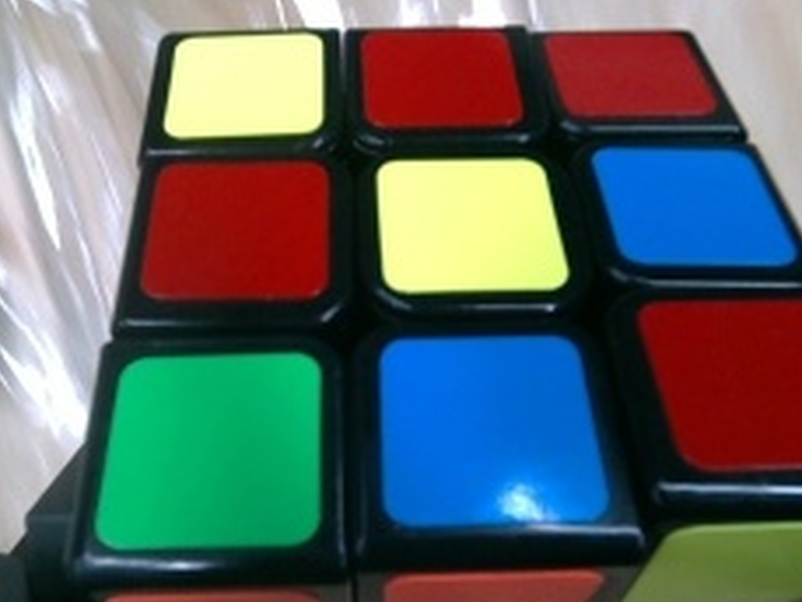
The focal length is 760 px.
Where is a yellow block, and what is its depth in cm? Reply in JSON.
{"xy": [243, 78], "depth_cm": 8.3}
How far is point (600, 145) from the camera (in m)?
0.08
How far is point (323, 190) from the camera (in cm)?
7.4
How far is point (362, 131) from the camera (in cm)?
7.8
